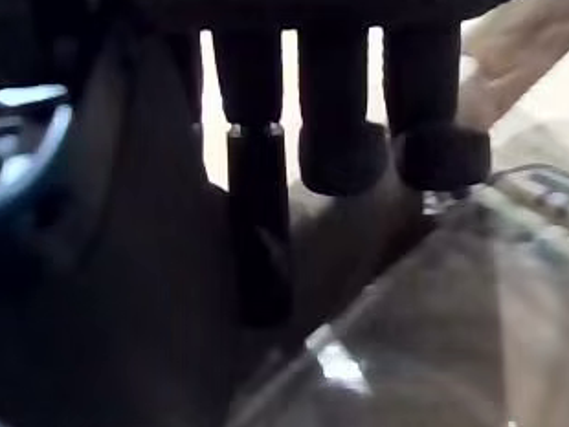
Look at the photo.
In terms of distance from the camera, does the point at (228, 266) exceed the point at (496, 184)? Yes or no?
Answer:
No.
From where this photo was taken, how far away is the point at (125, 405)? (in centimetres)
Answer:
6.9 centimeters.
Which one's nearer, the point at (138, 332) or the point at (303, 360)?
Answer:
The point at (138, 332).
